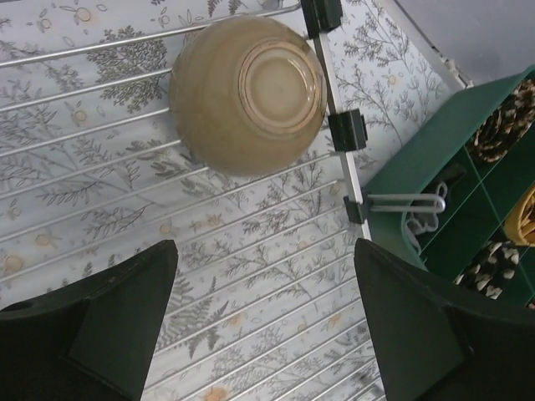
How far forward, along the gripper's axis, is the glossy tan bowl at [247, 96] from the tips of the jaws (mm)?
roughly 82 mm
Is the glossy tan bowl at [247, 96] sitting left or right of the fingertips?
left
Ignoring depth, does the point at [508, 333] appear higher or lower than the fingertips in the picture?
lower
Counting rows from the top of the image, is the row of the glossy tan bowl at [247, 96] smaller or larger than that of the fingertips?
smaller
